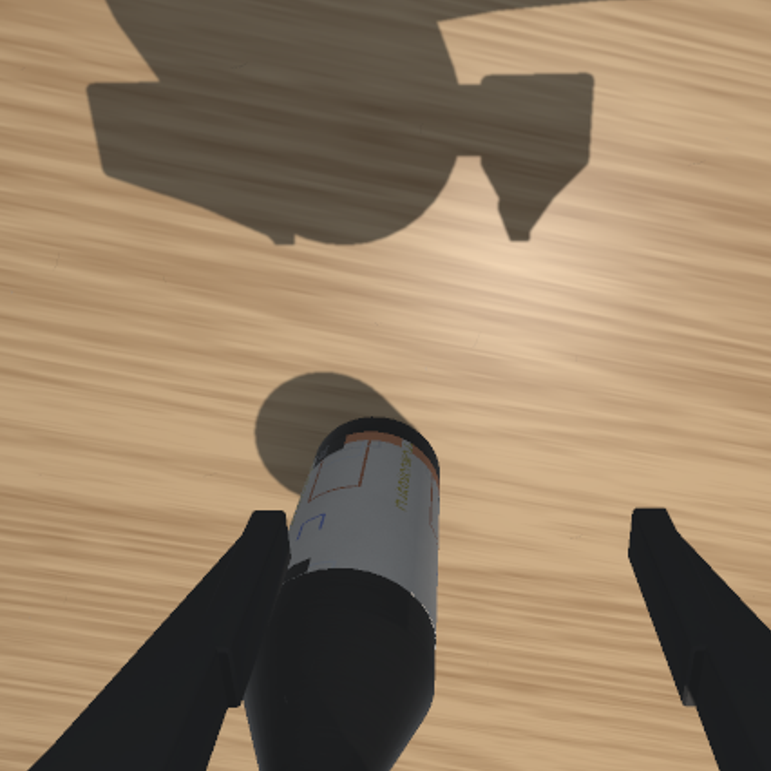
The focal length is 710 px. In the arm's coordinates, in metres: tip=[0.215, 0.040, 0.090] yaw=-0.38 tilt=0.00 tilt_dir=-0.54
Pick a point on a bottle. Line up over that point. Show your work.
Bottle: pixel (348, 632)
Spot straight below the gripper: (454, 313)
Error right in the image ≈ -0.031 m
Error up in the image ≈ -0.050 m
Image right, in the arm's axes = (cos(yaw), sin(yaw)) = (cos(-0.38), sin(-0.38)) = (0.929, -0.371)
Image up, in the arm's axes = (-sin(yaw), cos(yaw)) = (0.371, 0.929)
Move = error right × image right + error up × image up = -0.031 × (0.929, -0.371) + (-0.050) × (0.371, 0.929) = (-0.047, -0.035) m
Goal = tip + move = (0.215, 0.040) + (-0.047, -0.035) = (0.168, 0.005) m
Distance to move = √((-0.047)² + (-0.035)²) = 0.059 m
Lined up before the move (within 0.02 m)? 0.059 ≥ 0.02, so no
